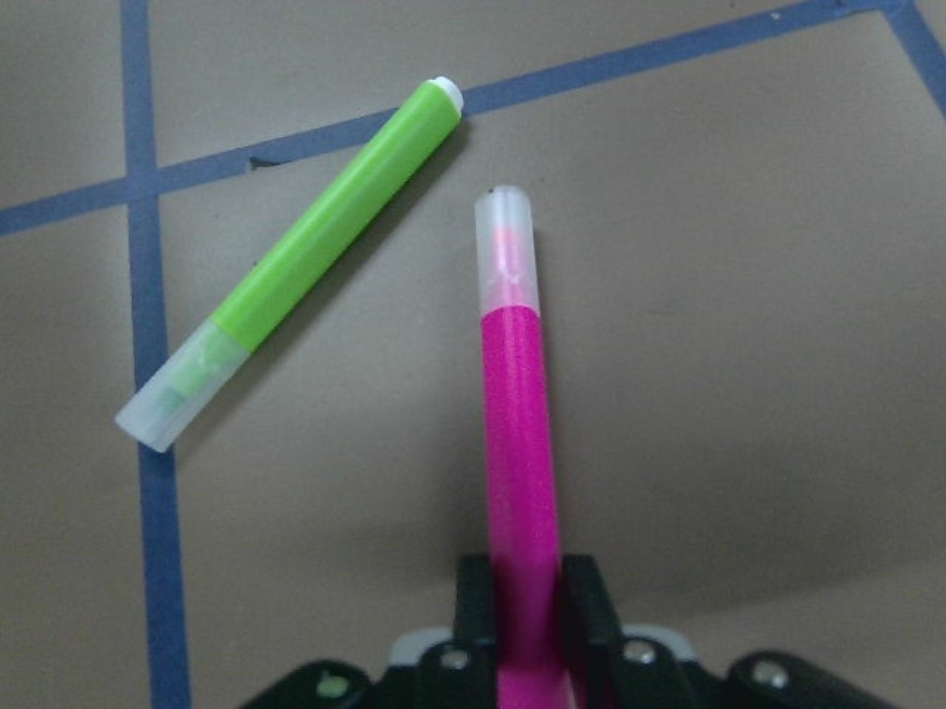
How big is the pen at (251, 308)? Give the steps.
True size: about 13.2 cm
Endpoints: (136, 438), (454, 84)
Apparent size = sqrt((454 - 136)^2 + (438 - 84)^2) = 476 px
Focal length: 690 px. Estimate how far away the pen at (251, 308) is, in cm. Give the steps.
Depth = focal length * true size / apparent size = 690 * 13.2 / 476 = 19.1 cm
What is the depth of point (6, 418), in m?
0.198
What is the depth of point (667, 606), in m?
0.161
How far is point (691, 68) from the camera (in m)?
0.209
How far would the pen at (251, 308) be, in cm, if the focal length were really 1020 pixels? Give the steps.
Depth = focal length * true size / apparent size = 1020 * 13.2 / 476 = 28.3 cm
